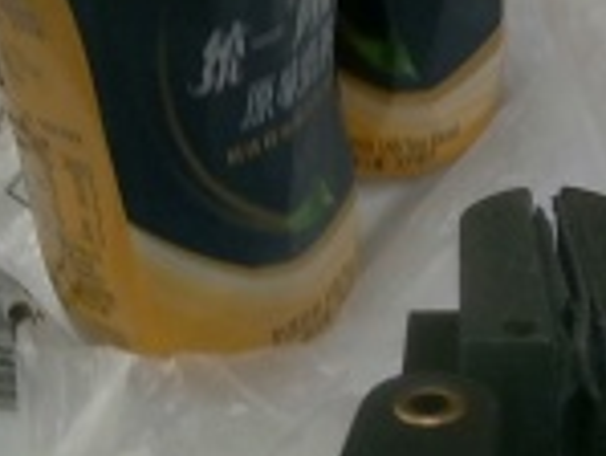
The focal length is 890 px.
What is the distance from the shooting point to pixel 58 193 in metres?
0.142

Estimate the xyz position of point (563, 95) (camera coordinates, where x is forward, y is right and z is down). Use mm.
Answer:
(223, 68, -35)

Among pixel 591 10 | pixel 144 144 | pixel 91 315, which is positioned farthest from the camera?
pixel 591 10

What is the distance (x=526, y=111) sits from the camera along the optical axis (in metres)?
0.220

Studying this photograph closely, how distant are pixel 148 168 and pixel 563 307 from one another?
0.068 m

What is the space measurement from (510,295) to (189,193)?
6.6 cm

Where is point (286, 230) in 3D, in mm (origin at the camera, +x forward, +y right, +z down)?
(151, -2, 0)

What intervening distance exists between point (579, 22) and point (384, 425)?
200 millimetres

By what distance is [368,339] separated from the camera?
0.180 metres

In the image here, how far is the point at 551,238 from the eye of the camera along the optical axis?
3.75 inches

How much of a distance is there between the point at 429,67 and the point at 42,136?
3.18 inches

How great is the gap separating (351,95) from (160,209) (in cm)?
6.4

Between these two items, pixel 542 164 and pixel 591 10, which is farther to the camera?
pixel 591 10

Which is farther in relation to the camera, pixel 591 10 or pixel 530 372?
pixel 591 10

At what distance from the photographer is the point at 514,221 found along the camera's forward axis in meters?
0.094

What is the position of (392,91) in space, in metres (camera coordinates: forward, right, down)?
(0.184, 0.019, -0.029)

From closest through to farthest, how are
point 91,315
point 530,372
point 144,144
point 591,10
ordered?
point 530,372 → point 144,144 → point 91,315 → point 591,10

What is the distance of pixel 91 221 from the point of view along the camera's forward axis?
0.142 metres

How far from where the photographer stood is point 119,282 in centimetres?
15.1

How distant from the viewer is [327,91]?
0.474 ft

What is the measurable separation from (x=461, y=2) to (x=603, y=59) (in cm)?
7.7

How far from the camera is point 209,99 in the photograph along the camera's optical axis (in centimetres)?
12.3

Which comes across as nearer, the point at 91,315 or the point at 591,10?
the point at 91,315
